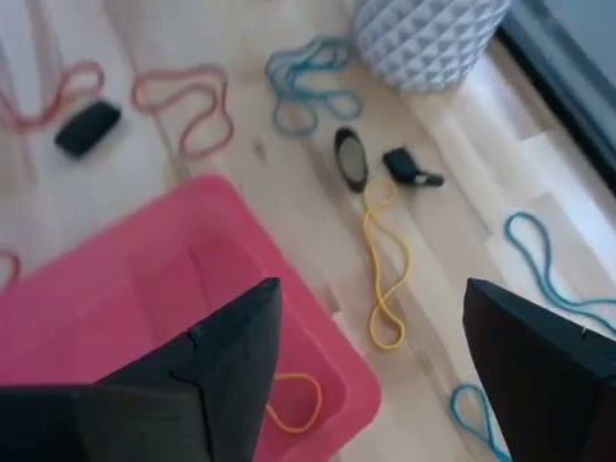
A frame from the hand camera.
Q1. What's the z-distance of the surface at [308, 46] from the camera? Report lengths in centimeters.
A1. 41.0 centimeters.

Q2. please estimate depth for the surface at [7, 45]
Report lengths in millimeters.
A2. 398 millimeters.

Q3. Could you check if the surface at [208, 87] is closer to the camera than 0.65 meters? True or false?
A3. True.

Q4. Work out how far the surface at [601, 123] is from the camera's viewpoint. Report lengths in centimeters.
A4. 36.7 centimeters.

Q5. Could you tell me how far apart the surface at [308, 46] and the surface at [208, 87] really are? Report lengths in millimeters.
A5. 106 millimeters.

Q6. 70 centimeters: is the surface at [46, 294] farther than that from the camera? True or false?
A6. False.

